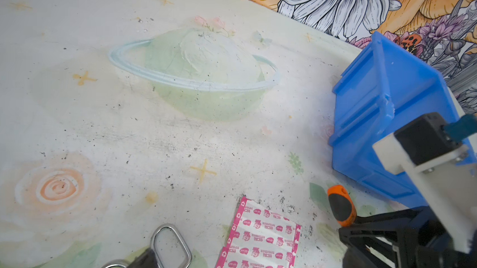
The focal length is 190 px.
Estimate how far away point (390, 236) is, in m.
0.179
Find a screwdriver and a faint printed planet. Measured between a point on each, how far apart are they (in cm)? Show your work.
Screwdriver: at (341, 204), depth ≈ 22.9 cm
Faint printed planet: at (213, 80), depth ≈ 31.9 cm
Difference in the image plane ≈ 24.3 cm
Depth difference = 31.9 - 22.9 = 9.0 cm
Total distance = sqrt(difference in the image plane^2 + depth difference^2) = sqrt(24.3^2 + 9.0^2) = 25.9 cm
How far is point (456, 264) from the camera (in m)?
0.136
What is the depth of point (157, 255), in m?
0.190
